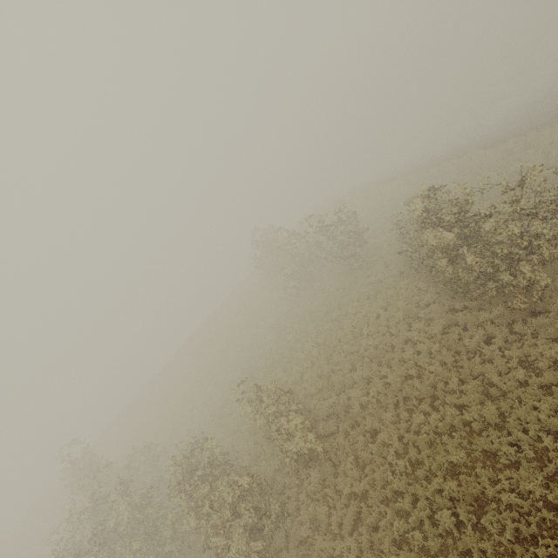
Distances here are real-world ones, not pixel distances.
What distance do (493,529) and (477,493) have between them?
0.88 metres

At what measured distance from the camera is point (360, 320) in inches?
690

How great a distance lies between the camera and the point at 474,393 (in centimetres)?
1034

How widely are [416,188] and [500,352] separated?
64.4 ft

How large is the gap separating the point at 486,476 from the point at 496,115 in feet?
105

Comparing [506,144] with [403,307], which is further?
[506,144]

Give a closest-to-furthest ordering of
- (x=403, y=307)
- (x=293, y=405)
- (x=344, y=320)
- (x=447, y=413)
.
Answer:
(x=447, y=413), (x=293, y=405), (x=403, y=307), (x=344, y=320)

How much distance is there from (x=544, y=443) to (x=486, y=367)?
9.09 feet

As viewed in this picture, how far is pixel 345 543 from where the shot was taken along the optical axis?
9.73m

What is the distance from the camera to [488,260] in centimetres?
1112

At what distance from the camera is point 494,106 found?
1123 inches

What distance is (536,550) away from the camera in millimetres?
6871

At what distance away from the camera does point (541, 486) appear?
7.88 metres

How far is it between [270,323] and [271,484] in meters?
13.9

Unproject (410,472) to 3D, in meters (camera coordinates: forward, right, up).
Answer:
(10.23, 4.81, -7.08)

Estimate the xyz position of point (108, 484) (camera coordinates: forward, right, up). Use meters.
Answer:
(19.66, -12.01, -14.47)

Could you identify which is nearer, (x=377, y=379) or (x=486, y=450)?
(x=486, y=450)

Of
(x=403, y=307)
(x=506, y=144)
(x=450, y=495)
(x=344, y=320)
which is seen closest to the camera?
(x=450, y=495)

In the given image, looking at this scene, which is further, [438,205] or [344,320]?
[344,320]

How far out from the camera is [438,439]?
10367 mm

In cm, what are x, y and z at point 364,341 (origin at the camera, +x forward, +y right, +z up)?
(1627, 496, -363)

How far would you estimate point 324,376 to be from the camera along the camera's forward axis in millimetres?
16922
